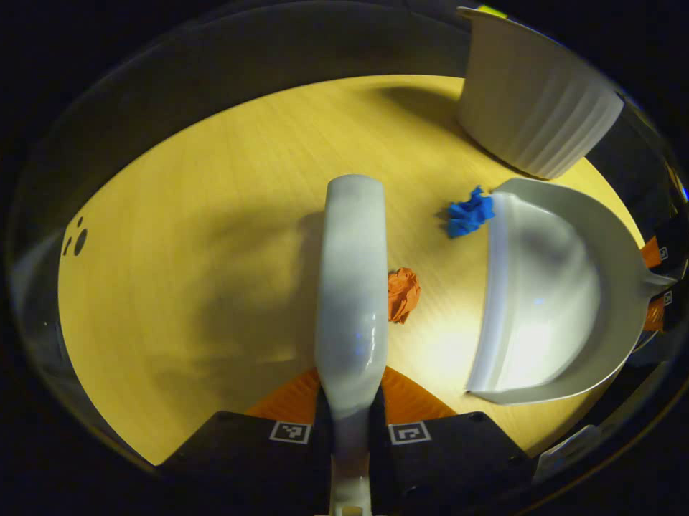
In terms of depth, which comes first from the camera: pixel 396,117 or pixel 446,279?
Answer: Closer: pixel 446,279
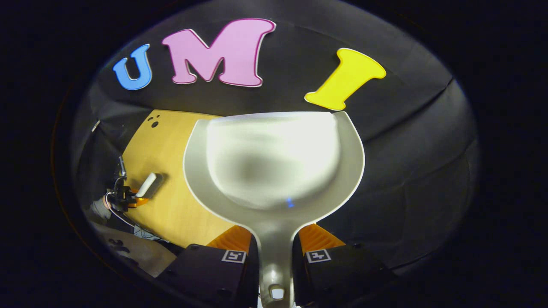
In terms of depth, which comes first from the camera: pixel 276,258 or pixel 207,105?
Answer: Closer: pixel 276,258
